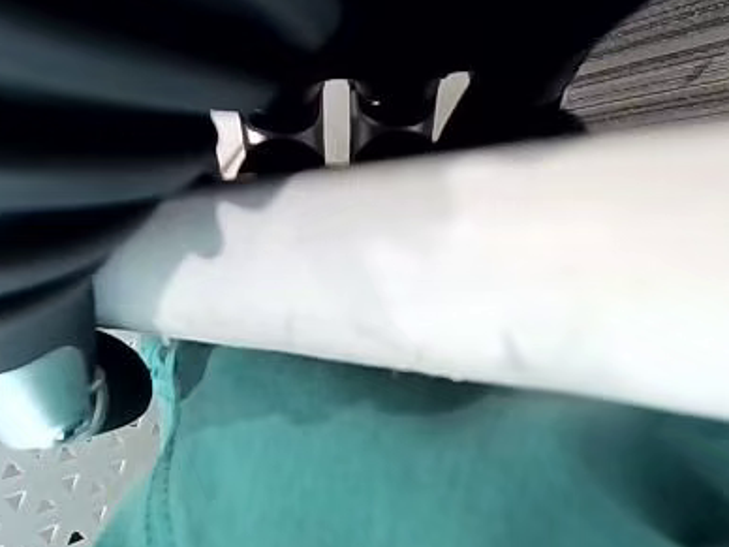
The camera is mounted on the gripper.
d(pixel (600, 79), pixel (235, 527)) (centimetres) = 72.5
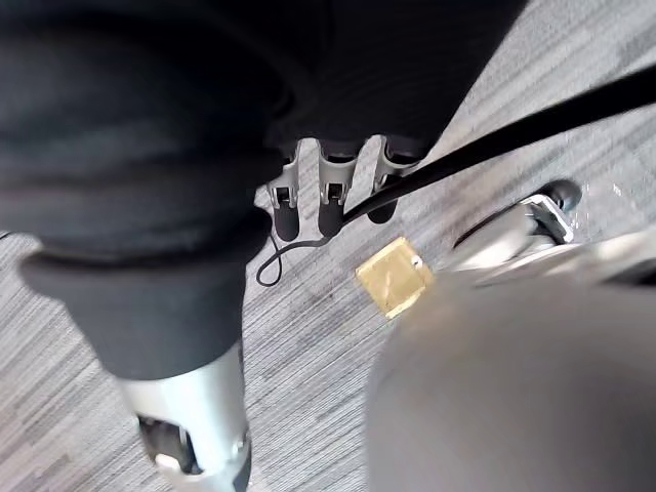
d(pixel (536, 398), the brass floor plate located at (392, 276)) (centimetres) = 43.6
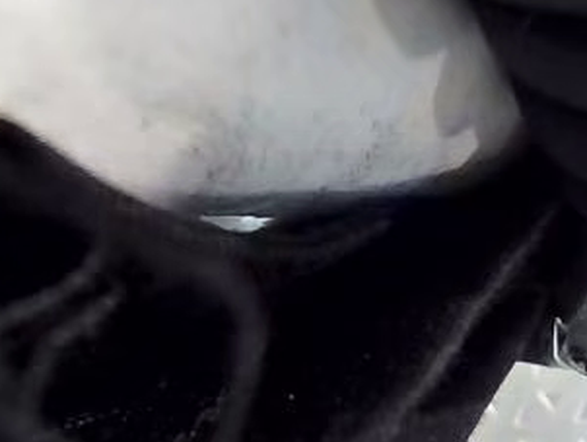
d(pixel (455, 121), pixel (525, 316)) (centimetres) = 3.0
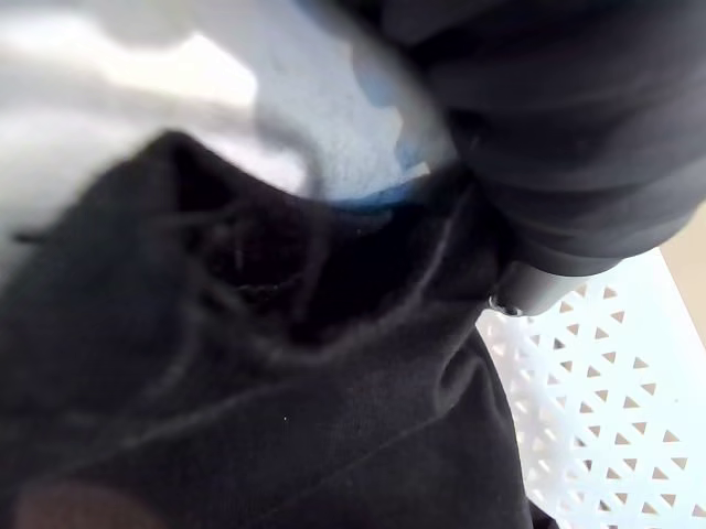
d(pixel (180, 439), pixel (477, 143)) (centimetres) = 9.3
